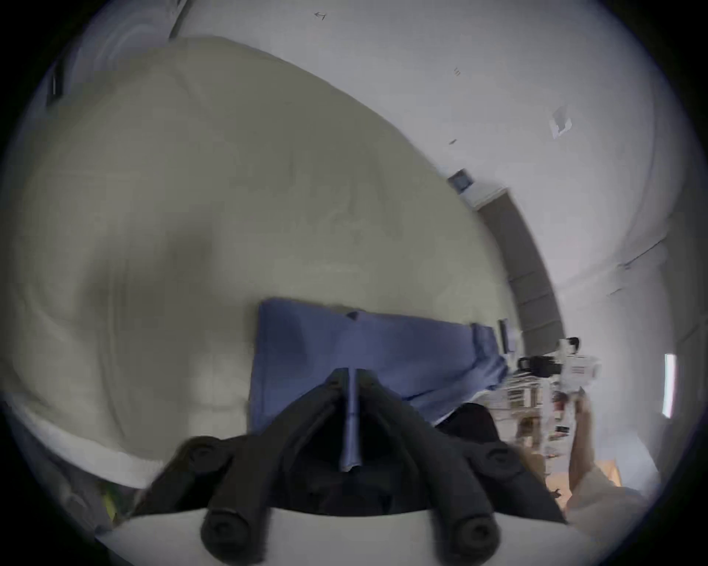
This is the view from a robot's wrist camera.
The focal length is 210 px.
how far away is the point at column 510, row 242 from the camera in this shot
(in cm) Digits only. 110.5
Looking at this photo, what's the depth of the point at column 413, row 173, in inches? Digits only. 25.0
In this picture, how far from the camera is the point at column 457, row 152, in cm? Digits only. 102.6
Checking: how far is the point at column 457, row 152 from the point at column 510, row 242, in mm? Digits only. 673
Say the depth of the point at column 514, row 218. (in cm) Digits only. 111.0
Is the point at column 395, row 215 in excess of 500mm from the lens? no
